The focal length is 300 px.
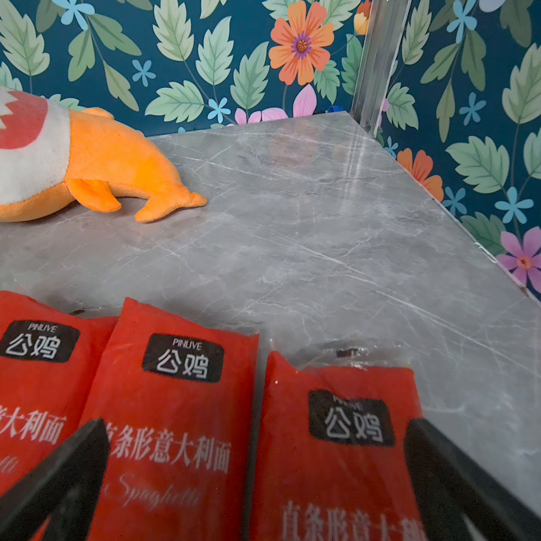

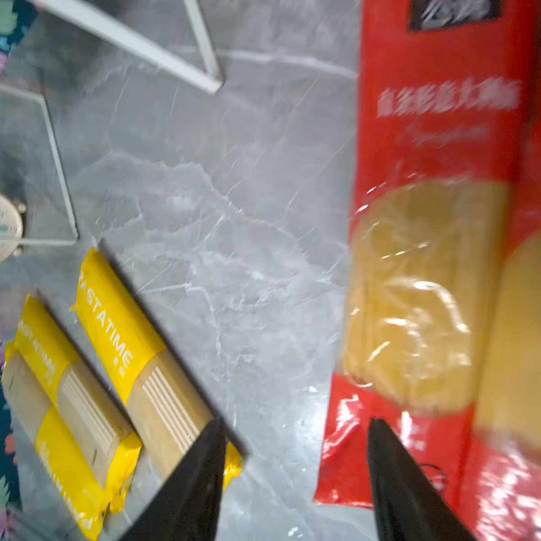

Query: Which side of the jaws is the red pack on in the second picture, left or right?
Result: right
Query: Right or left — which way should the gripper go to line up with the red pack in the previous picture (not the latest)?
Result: left
